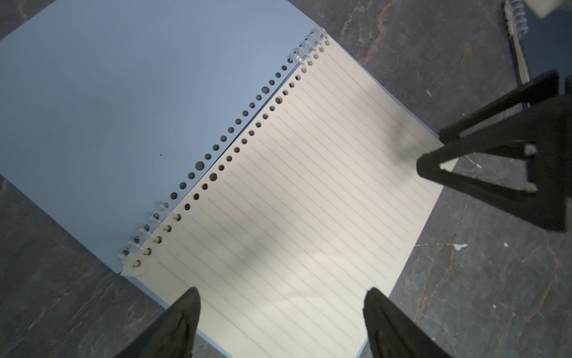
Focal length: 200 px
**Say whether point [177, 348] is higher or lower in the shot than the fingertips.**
Point [177, 348] is lower in the shot.

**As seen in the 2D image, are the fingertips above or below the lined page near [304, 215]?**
The fingertips appear below the lined page near [304, 215] in the 2D image.

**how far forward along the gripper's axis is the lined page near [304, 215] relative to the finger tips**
Looks like 7.9 cm.

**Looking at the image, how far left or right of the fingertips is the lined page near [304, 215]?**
About 1.8 cm right, I think.

